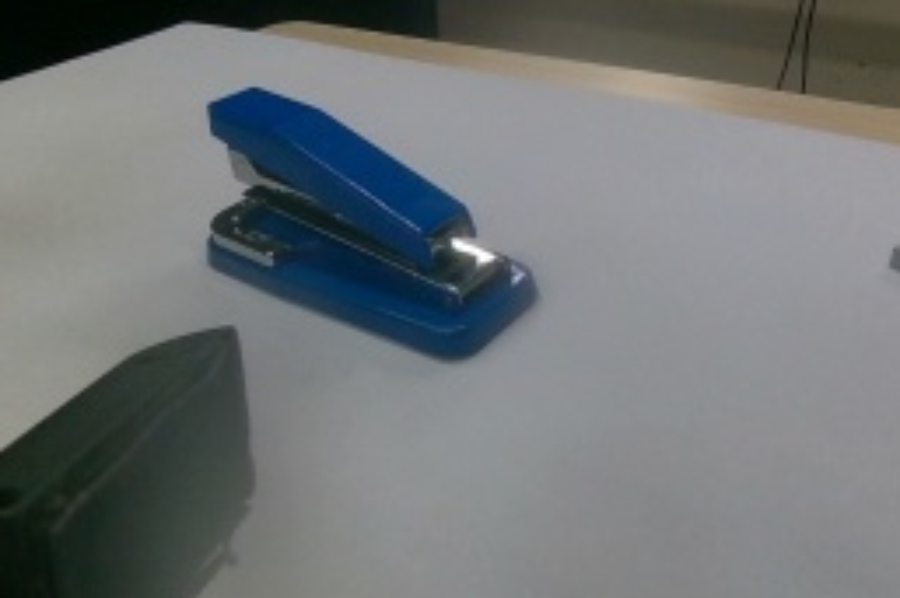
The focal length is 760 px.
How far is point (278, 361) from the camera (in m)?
0.248
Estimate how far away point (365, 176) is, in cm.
25.6
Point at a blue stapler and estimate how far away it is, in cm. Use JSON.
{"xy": [344, 236], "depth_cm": 26.8}
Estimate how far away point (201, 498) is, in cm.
8.0
